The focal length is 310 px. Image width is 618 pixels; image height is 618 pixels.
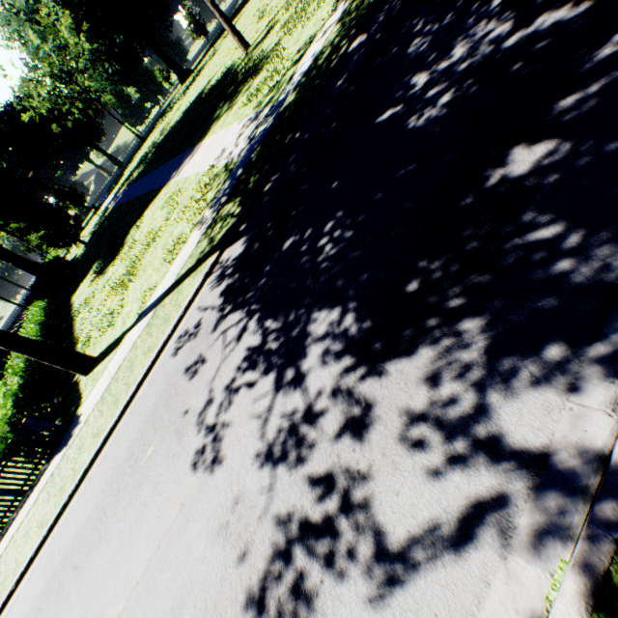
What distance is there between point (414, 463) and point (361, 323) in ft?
6.35

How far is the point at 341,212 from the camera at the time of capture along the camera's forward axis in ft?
20.1

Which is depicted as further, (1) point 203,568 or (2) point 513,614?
(1) point 203,568

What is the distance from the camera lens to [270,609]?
137 inches

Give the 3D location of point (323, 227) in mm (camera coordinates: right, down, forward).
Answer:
(304, -1659, 6281)

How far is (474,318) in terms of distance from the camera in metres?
3.49

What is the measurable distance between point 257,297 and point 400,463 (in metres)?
4.43

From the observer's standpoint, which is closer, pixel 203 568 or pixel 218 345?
pixel 203 568

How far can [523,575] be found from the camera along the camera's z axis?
2.37m

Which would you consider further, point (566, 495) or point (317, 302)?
point (317, 302)

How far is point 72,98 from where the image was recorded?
5194 cm

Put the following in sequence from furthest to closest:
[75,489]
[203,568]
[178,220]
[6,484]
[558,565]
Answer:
[178,220] → [6,484] → [75,489] → [203,568] → [558,565]

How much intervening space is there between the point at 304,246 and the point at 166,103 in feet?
299

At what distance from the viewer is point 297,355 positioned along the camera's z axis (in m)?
5.06

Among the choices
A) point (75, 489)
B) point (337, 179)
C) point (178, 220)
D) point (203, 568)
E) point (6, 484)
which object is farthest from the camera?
point (178, 220)

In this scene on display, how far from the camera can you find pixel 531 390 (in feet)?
9.37

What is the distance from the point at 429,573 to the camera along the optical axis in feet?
8.97

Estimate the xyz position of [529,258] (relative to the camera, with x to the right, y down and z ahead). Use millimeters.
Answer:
(2429, -558, 3402)

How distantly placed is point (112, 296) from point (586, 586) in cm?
1870

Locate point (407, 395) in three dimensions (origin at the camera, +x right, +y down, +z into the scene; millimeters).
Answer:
(1138, 1003, 3588)

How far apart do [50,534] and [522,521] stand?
35.8 feet

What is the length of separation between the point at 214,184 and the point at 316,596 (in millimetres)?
13542

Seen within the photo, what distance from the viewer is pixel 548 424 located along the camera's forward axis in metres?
2.67
